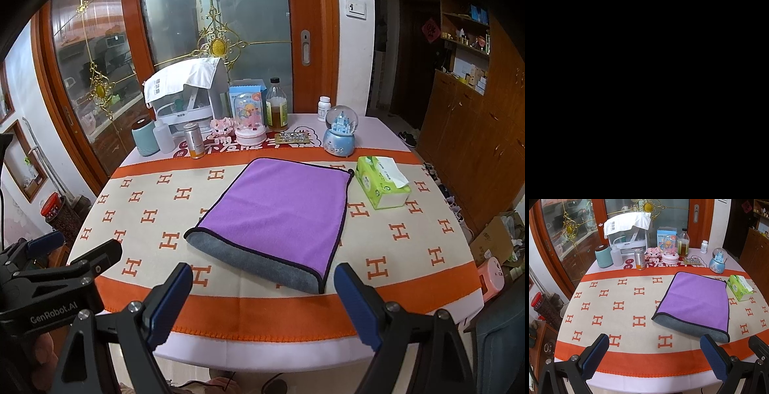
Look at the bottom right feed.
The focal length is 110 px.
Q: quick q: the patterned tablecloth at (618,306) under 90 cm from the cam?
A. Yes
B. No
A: A.
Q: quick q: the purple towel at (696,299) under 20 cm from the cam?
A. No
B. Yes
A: A.
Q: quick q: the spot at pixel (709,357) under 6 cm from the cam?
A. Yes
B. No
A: B.
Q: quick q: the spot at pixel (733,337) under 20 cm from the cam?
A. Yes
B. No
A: B.
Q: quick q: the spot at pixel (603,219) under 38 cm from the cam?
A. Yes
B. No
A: B.
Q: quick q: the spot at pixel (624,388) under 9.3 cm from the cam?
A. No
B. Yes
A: A.
